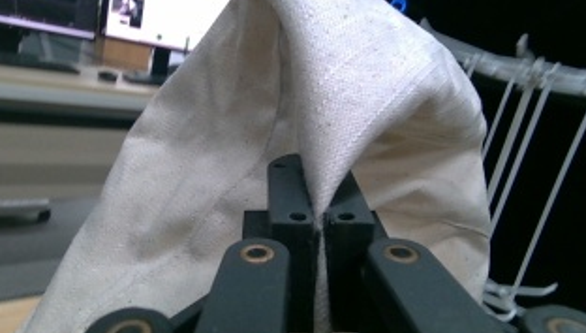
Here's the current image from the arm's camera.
**Question:** pixel (402, 89) further from lens than pixel (410, 174)
**Answer:** No.

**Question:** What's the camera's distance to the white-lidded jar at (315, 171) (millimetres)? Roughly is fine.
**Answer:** Not in this picture.

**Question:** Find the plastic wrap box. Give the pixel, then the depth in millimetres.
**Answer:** Can't see any plastic wrap box.

